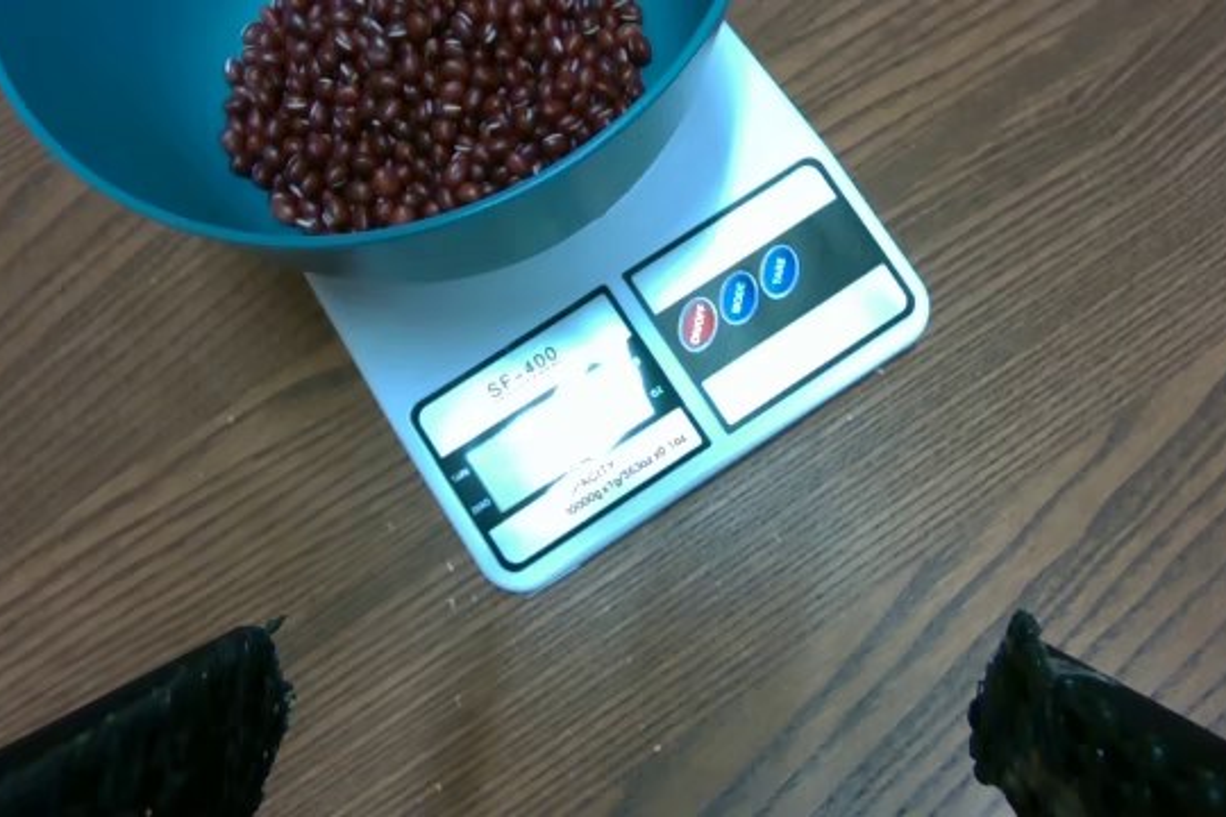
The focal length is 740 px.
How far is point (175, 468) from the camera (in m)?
0.233
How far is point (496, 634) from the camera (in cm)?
21.7
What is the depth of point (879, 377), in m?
0.226
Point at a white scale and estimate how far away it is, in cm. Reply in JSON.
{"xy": [584, 375], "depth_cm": 21.2}
